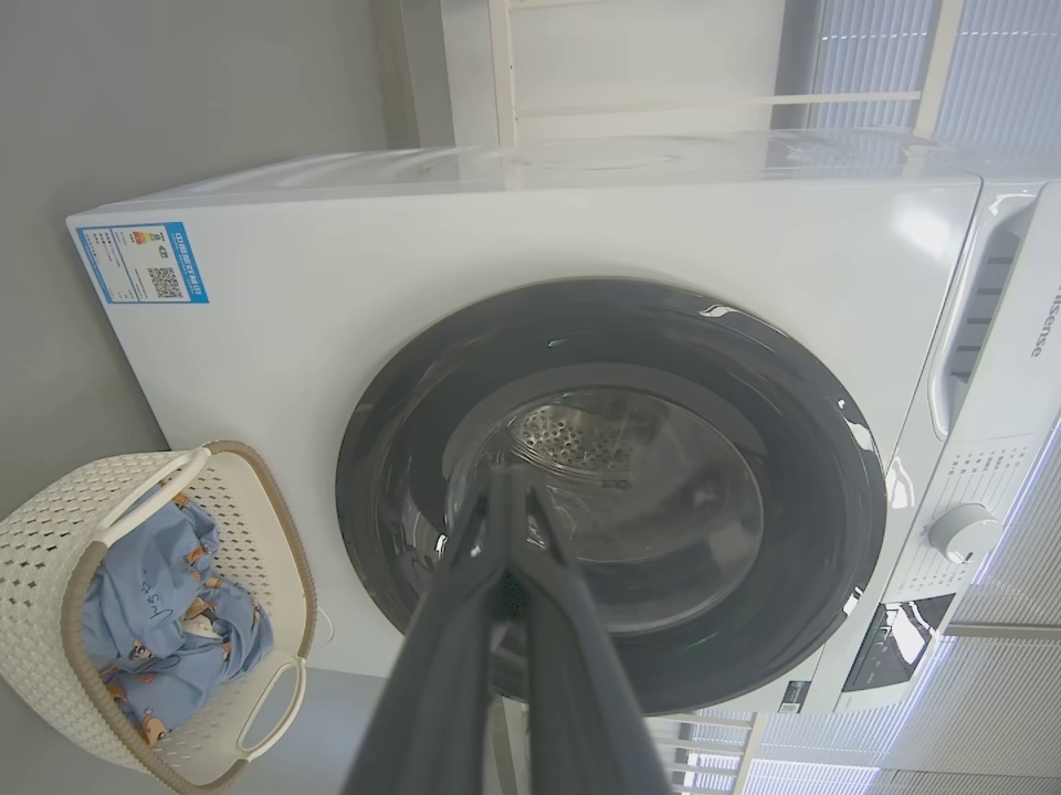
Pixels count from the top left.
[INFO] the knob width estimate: 2 in
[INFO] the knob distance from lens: 18 in
